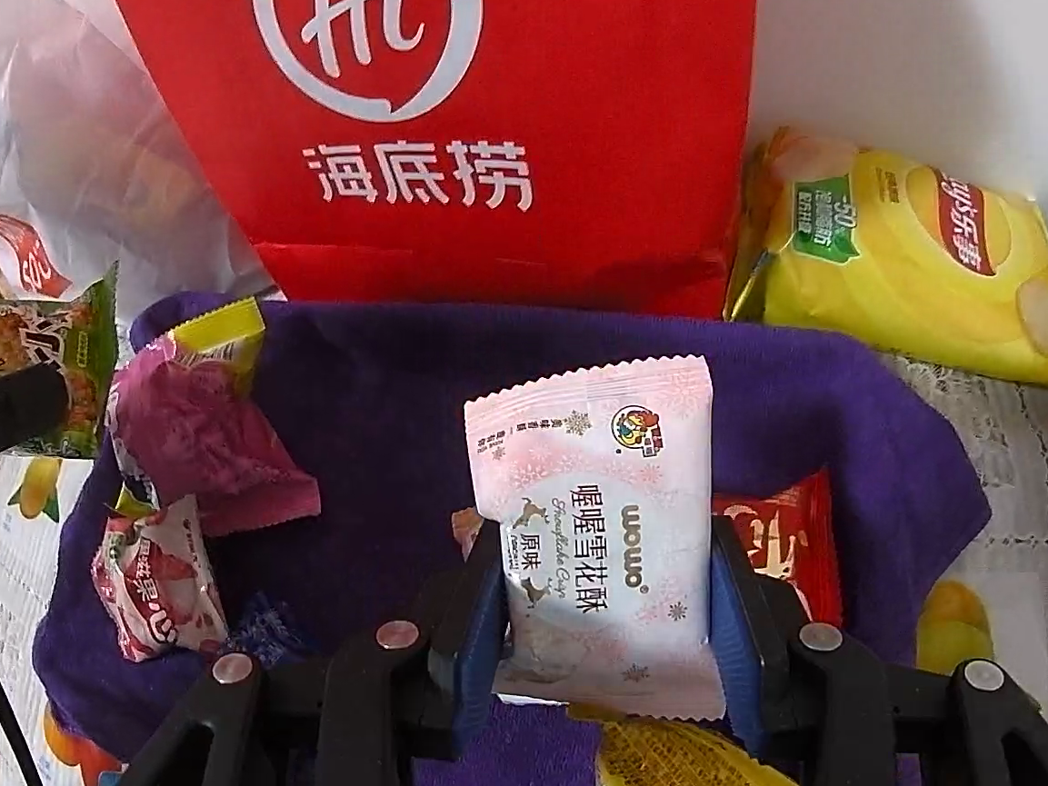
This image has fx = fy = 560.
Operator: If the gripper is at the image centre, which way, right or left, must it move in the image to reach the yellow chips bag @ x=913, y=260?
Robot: right
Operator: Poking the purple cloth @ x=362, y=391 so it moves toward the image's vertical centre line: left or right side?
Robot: left
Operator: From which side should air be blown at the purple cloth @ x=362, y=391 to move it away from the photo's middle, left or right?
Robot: right
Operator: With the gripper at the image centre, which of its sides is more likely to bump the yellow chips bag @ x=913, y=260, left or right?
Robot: right
